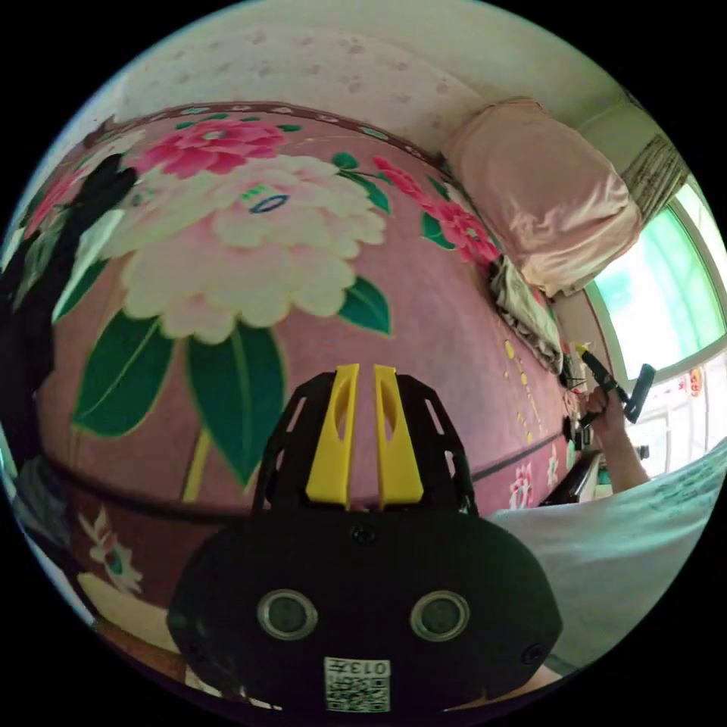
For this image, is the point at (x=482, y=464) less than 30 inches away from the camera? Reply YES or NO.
YES
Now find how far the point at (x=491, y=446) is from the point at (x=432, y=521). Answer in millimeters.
approximately 430 millimeters
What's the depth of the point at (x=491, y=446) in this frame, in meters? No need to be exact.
approximately 0.38 meters
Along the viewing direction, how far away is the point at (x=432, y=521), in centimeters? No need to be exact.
approximately 5 centimeters
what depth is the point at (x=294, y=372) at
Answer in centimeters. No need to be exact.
approximately 26 centimeters
